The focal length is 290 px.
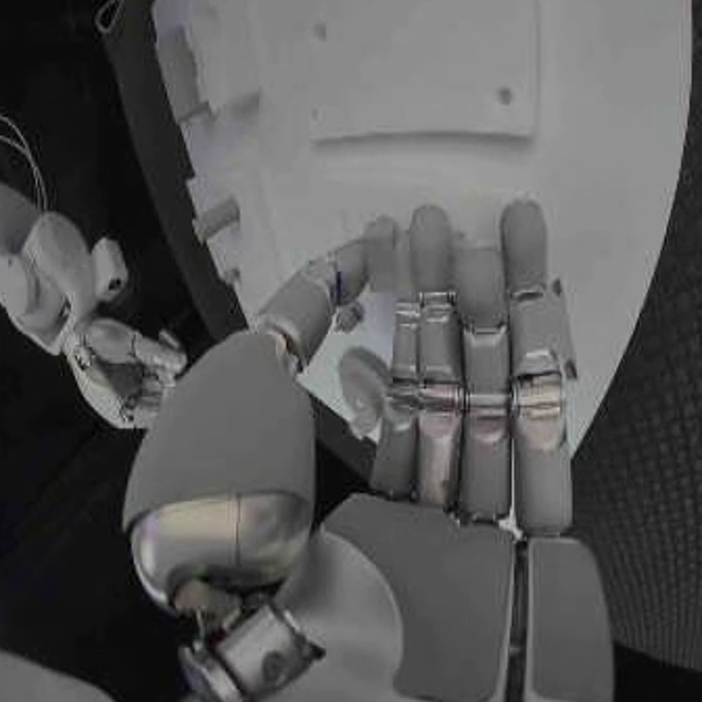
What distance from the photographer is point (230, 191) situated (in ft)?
0.68

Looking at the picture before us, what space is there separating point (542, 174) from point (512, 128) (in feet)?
0.06

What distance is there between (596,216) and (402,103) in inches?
3.22

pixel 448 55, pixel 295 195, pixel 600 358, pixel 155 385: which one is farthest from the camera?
pixel 155 385

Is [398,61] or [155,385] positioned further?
[155,385]

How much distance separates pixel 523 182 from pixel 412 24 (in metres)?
0.06

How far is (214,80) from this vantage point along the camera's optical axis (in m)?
0.14

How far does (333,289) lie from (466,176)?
66 mm

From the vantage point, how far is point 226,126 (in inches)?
7.41

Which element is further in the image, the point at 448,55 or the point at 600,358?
the point at 600,358

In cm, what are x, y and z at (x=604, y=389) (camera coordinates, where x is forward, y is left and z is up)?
(10.0, -11.9, -1.6)

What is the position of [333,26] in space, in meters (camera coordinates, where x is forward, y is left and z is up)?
(0.092, 0.009, 0.113)

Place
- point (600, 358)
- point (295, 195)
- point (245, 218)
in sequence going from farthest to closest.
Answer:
1. point (245, 218)
2. point (295, 195)
3. point (600, 358)

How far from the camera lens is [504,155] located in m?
0.09

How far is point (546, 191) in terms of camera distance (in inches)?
3.24

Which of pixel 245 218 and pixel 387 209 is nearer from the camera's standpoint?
pixel 387 209

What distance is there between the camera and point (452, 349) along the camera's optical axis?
0.303 feet

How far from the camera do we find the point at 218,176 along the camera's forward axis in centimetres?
21.7

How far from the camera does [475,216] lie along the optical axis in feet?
0.32

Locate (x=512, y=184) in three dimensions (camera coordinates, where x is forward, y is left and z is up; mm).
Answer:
(90, -61, 51)

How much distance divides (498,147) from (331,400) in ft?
0.89

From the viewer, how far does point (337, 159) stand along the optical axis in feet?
0.46

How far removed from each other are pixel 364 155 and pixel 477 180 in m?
0.06
